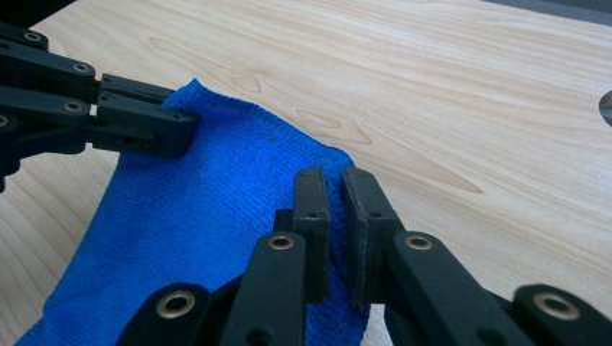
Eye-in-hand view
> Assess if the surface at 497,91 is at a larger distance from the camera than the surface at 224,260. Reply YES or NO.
YES.
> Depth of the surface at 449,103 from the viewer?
21.9 cm.
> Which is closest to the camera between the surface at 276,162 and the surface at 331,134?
The surface at 276,162.
